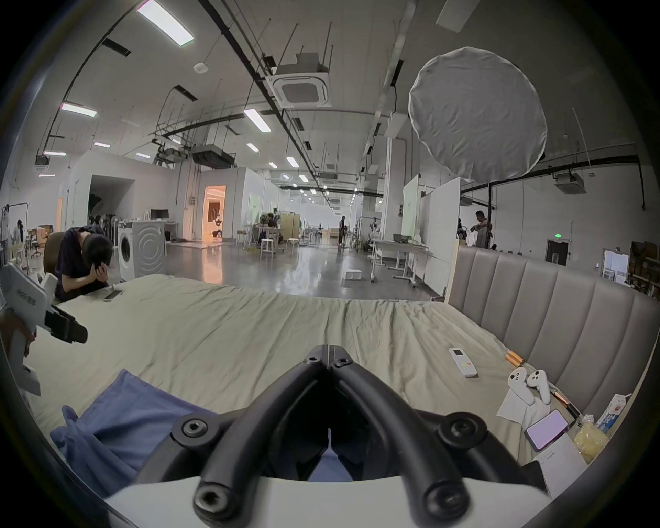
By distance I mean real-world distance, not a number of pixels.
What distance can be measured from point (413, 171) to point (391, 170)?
29.34 inches

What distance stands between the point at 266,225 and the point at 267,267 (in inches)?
118.72

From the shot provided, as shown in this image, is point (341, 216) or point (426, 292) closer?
point (426, 292)

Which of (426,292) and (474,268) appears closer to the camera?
(474,268)

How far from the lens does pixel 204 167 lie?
20.498 ft

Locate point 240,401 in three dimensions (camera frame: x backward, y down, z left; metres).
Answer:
(-0.309, 0.282, 0.185)

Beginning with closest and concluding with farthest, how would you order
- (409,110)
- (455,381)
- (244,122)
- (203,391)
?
1. (203,391)
2. (455,381)
3. (409,110)
4. (244,122)

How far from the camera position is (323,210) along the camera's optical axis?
23.809 ft

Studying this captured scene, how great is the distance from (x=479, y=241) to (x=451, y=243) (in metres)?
1.87

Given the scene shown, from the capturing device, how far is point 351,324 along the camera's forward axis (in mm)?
730

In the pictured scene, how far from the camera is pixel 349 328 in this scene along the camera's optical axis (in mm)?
692

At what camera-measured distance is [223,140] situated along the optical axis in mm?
5625

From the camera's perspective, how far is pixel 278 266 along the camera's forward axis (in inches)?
154.35

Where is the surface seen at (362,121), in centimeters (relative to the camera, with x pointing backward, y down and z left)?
(-545.0, -488.5, -111.1)

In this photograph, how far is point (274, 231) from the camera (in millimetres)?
5973

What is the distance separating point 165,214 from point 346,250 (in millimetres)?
6840

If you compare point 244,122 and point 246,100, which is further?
point 244,122

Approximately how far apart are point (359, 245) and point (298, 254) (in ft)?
8.29

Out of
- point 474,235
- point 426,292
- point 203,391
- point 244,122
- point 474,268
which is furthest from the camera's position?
point 244,122

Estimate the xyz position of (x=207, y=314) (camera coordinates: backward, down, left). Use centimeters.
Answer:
(-65.0, 19.4, 47.8)

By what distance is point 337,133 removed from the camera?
20.031 feet

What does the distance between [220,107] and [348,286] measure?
264.91 inches

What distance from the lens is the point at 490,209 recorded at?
1073mm
